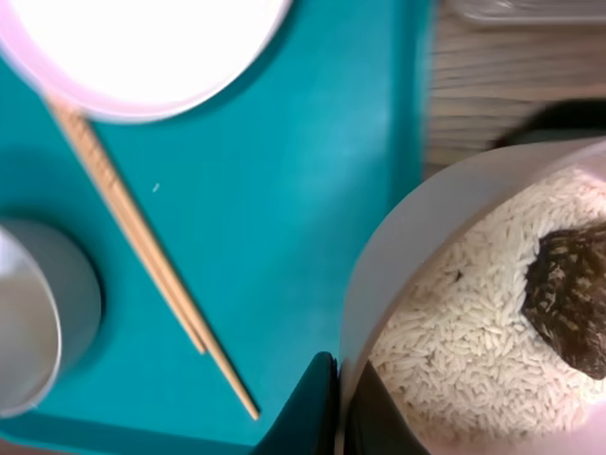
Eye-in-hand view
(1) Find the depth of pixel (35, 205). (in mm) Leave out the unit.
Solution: 276
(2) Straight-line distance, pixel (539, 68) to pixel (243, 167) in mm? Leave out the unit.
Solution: 164
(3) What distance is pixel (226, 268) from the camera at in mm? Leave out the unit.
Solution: 253
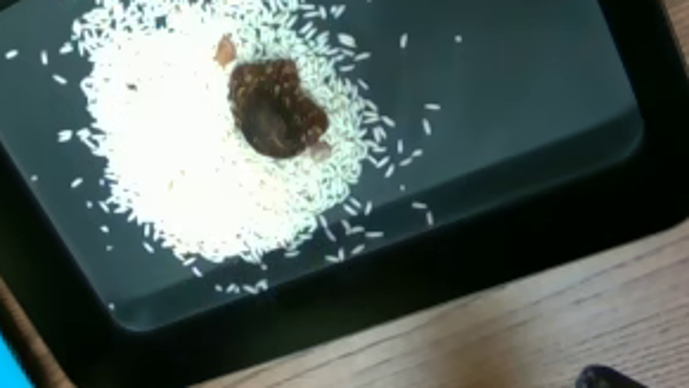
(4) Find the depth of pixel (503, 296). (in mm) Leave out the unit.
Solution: 360
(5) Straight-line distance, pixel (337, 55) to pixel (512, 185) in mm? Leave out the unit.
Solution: 91
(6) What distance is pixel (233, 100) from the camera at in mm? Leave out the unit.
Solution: 314
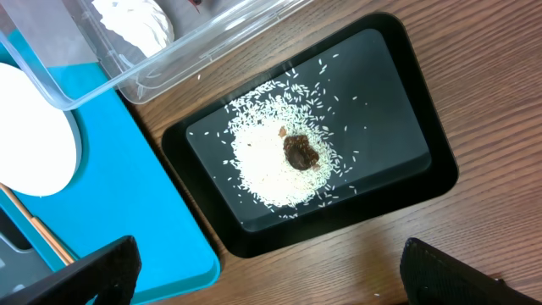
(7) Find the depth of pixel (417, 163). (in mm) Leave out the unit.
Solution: 302
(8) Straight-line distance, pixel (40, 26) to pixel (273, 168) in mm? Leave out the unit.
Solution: 271
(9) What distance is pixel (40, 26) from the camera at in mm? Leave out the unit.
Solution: 255
